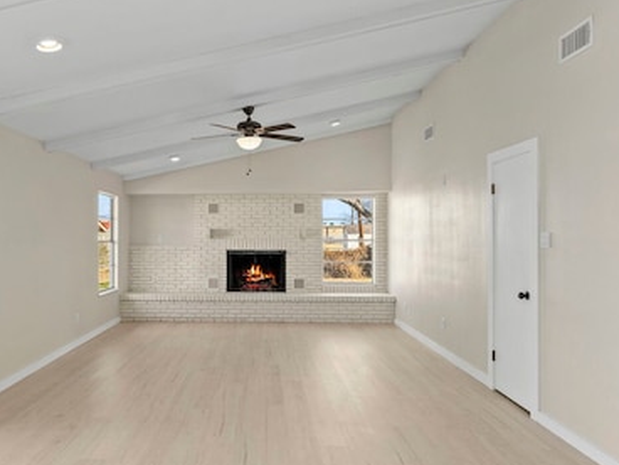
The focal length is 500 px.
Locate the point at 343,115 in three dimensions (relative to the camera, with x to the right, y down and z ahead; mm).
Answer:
(431, -1591, 7066)

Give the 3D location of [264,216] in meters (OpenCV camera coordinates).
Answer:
(-0.82, -0.27, 8.83)

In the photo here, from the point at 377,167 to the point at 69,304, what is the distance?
17.2 ft

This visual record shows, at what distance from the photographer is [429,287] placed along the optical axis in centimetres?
656

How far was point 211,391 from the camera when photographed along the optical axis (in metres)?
4.32

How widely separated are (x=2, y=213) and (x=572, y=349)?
4.51 metres

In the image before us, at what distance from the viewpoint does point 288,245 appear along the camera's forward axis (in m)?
8.86

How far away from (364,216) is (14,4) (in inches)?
287

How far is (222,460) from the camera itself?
9.64 ft

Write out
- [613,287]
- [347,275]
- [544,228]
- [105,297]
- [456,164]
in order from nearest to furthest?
[613,287]
[544,228]
[456,164]
[105,297]
[347,275]

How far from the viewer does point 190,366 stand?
519cm

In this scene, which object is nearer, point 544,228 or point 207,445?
point 207,445

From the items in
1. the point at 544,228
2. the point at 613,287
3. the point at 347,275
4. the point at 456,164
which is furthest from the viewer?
the point at 347,275

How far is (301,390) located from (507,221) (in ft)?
7.35

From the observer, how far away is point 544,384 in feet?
12.5

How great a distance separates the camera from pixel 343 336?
7161 mm

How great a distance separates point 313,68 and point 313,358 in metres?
3.11

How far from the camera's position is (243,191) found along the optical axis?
8.45m

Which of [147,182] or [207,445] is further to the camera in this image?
[147,182]

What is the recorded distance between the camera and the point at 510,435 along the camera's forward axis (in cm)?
360

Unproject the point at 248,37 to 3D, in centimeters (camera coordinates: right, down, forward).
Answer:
(-45, -136, 355)

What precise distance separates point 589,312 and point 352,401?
72.6 inches

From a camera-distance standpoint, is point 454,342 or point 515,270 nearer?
point 515,270
